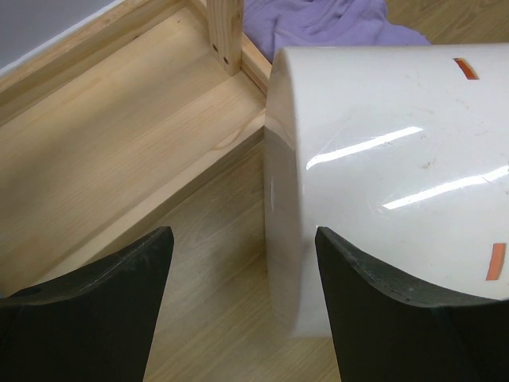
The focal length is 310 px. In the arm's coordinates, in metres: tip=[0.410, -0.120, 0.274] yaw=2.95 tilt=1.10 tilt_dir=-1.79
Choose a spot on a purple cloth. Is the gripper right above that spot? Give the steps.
Purple cloth: at (276, 24)
Going straight down, the gripper lands at: (241, 254)
Error right in the picture ≈ 0.046 m
Error up in the picture ≈ 0.299 m
Picture right, in the arm's axes = (cos(yaw), sin(yaw)) = (cos(2.95), sin(2.95)) = (-0.982, 0.190)
Picture up, in the arm's axes = (-sin(yaw), cos(yaw)) = (-0.190, -0.982)
Move = error right × picture right + error up × picture up = 0.046 × (-0.982, 0.190) + 0.299 × (-0.190, -0.982) = (-0.102, -0.285) m
Target = tip + move = (0.410, -0.120) + (-0.102, -0.285) = (0.308, -0.405) m
Length of the move = √((-0.102)² + (-0.285)²) = 0.303 m
Lined up (within 0.02 m)? 0.303 ≥ 0.02, so no
